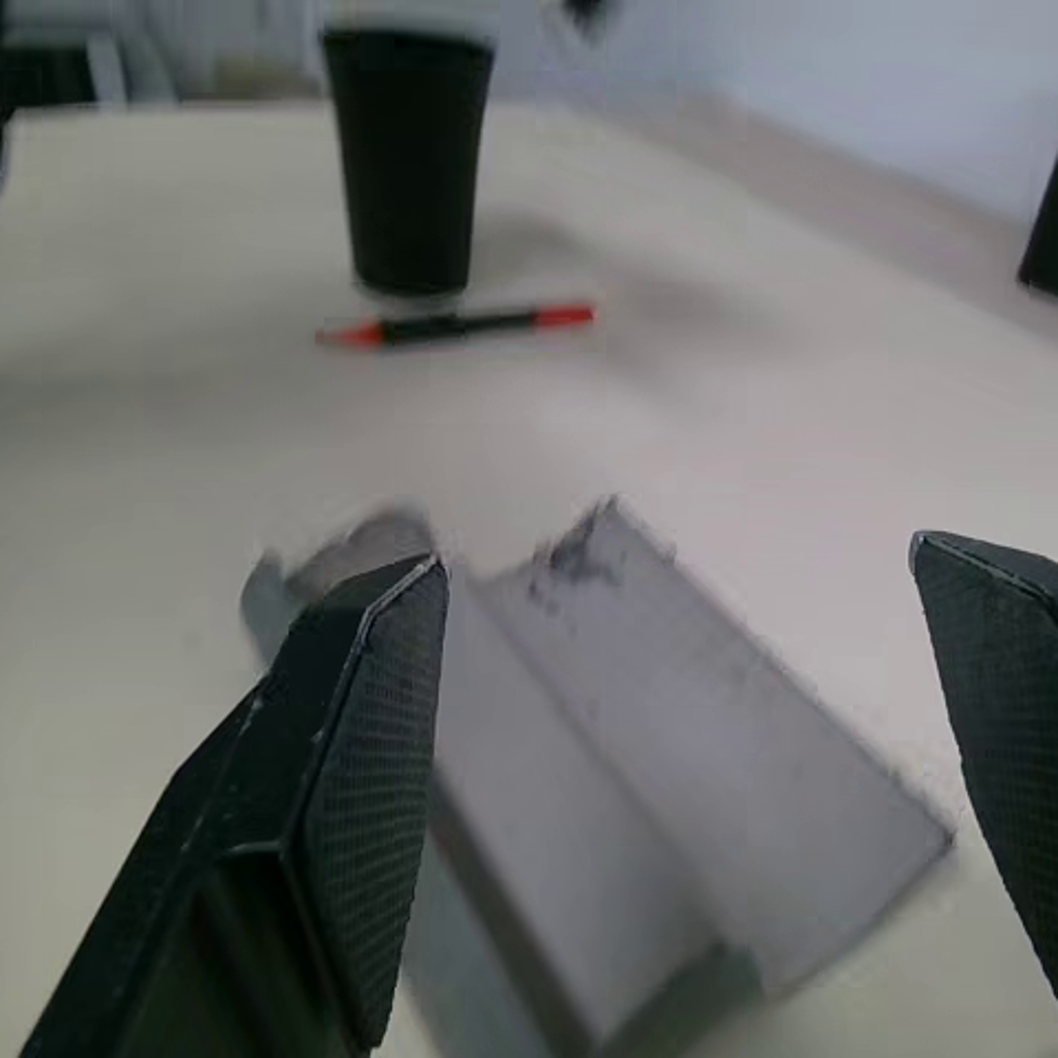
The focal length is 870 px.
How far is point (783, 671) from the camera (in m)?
0.26
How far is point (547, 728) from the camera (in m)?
0.23
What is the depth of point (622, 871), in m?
0.20
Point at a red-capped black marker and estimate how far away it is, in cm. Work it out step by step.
Pixel: (459, 325)
Opposite edges: (318, 341), (596, 309)
Size in pixels = √((596 - 318)² + (341 - 309)²) = 280 px
True size ≈ 13.9 cm
Depth = focal length · true size / size in pixels = 870 · 13.9 / 280 = 43.2 cm
